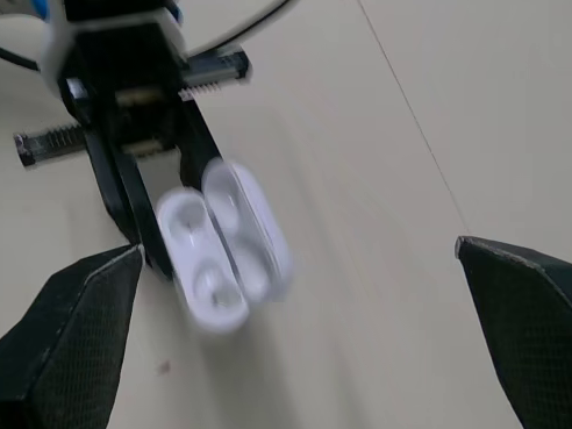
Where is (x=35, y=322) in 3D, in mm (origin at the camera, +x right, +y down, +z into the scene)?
(-37, 16, 65)

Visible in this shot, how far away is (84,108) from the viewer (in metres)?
0.171

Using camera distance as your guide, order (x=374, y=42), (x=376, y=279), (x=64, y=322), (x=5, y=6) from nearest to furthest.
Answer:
(x=64, y=322) → (x=5, y=6) → (x=376, y=279) → (x=374, y=42)

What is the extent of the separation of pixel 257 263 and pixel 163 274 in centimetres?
3.5

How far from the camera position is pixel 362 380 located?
0.255m

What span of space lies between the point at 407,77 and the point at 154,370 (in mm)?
311

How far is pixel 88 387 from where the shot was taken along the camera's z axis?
71mm

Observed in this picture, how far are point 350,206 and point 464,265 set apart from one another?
0.212 m

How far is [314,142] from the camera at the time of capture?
33.1cm

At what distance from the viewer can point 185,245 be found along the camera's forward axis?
6.14 inches

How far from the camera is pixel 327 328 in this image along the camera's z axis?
264 millimetres

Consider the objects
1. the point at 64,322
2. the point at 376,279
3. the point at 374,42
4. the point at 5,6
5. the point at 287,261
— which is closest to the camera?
the point at 64,322

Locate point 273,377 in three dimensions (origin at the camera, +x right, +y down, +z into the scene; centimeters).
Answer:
(-0.7, 8.7, 24.3)

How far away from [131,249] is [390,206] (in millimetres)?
249

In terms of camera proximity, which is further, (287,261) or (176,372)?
(176,372)

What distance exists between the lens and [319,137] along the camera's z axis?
334mm

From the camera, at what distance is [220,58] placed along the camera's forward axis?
0.653ft

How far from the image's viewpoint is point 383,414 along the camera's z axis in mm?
249

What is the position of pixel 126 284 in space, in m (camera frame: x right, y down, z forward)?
(-0.032, 0.014, 0.090)

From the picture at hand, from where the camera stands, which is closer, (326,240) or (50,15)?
(50,15)

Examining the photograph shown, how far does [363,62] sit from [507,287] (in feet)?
1.110

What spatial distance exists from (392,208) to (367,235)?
3.2 centimetres

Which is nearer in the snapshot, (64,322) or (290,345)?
(64,322)
